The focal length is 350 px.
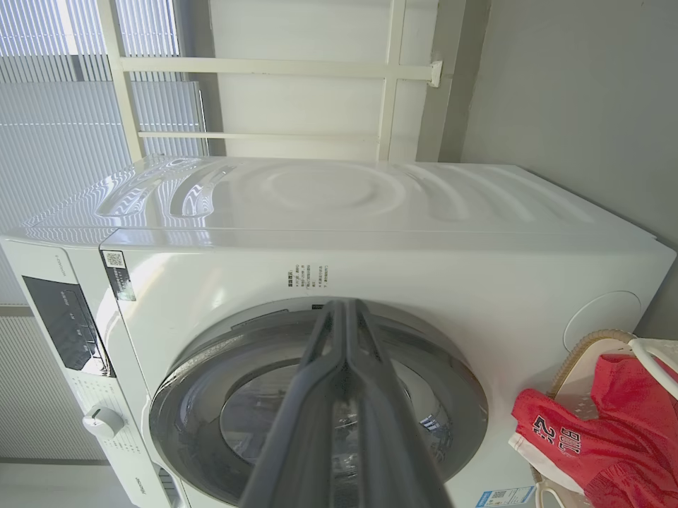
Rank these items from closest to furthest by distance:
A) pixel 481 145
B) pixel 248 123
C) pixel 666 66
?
pixel 666 66
pixel 481 145
pixel 248 123

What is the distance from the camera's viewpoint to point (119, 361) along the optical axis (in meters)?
0.441

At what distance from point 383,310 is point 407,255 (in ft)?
0.236

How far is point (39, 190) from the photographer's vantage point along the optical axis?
108.7 centimetres

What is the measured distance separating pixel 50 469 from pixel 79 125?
1.805 m

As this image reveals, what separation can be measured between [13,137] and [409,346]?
1334 millimetres

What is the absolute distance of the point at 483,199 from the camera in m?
0.526

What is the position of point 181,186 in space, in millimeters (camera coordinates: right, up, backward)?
(-248, 107, -540)

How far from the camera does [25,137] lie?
1013mm

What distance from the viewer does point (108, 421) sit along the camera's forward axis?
49.2 cm

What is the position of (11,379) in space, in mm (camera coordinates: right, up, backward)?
(-1427, -551, -1428)

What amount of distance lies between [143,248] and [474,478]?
0.639 meters

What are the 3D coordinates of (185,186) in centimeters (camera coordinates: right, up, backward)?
(-24.3, 10.7, -54.1)

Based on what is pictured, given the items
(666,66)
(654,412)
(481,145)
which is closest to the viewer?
(654,412)

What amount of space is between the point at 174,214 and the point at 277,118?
681 mm

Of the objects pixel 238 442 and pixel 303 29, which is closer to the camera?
pixel 238 442

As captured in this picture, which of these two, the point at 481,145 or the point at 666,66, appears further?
the point at 481,145

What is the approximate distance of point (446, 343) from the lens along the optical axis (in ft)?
1.374

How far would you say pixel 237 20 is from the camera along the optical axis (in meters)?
0.915

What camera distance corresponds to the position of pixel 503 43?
759 mm

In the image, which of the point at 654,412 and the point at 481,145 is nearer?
the point at 654,412

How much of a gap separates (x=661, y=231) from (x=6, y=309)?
75.08 inches

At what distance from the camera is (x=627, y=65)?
0.467m
